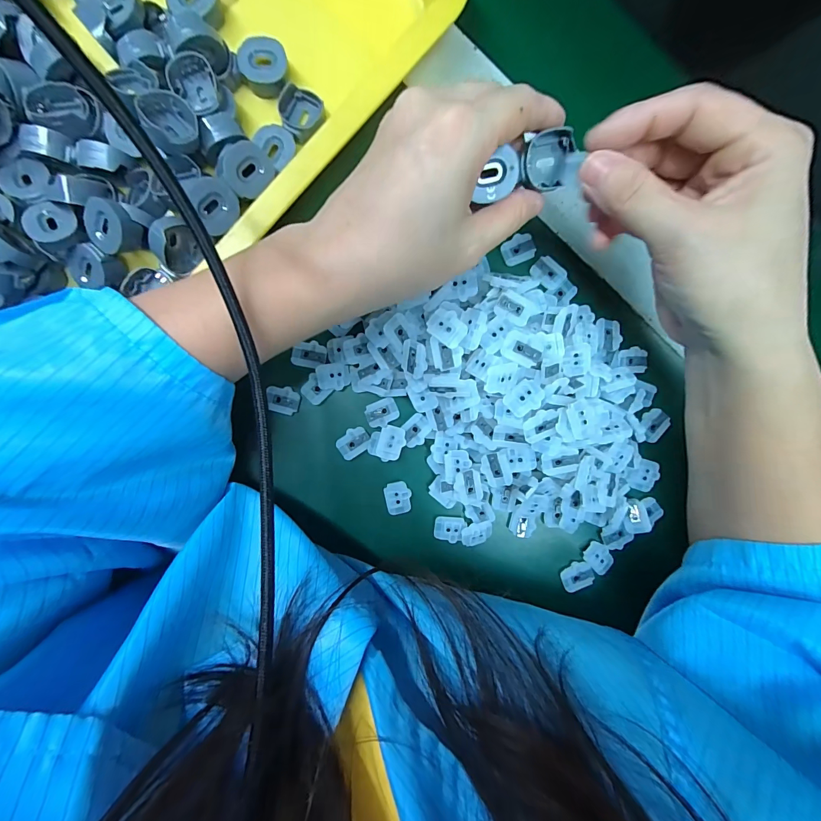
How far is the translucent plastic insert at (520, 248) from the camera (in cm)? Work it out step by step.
Edge pixels: (501, 255), (534, 242)
Real size ≈ 2.3 cm
Size in pixels = sqrt((534 - 501)^2 + (255 - 242)^2) = 35 px
Focal length ≈ 370 px
Depth = focal length * real size / size in pixels = 370 * 2.3 / 35 = 24.3 cm
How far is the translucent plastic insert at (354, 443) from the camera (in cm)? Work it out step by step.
Edge pixels: (339, 452), (367, 432)
Real size ≈ 2.3 cm
Size in pixels = sqrt((367 - 339)^2 + (452 - 432)^2) = 34 px
Depth = focal length * real size / size in pixels = 370 * 2.3 / 34 = 25.0 cm
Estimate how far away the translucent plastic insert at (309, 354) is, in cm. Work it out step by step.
Edge pixels: (291, 354), (327, 354)
Real size ≈ 2.4 cm
Size in pixels = 327 - 291 = 36 px
Depth = focal length * real size / size in pixels = 370 * 2.4 / 36 = 24.7 cm
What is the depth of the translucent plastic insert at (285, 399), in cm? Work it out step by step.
Edge pixels: (267, 400), (300, 400)
Real size ≈ 2.2 cm
Size in pixels = 300 - 267 = 33 px
Depth = focal length * real size / size in pixels = 370 * 2.2 / 33 = 24.7 cm
